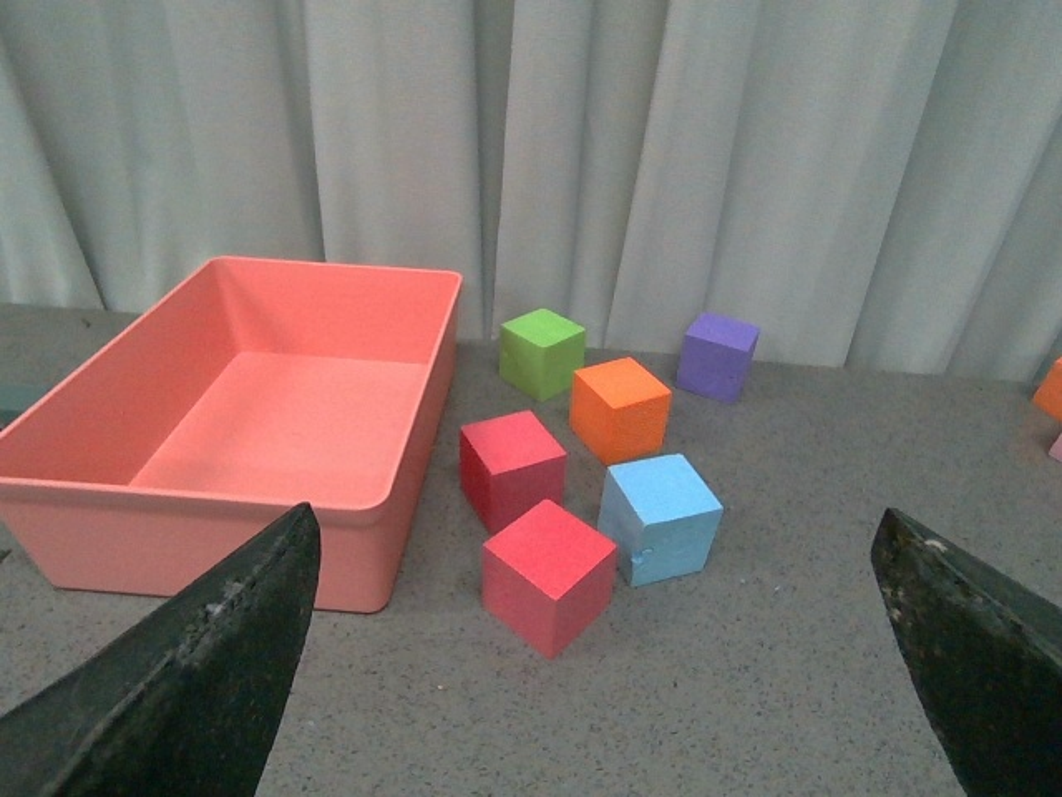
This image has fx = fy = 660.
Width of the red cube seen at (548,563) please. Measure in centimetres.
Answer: 8.3 cm
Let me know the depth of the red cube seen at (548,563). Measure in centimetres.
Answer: 38.6 cm
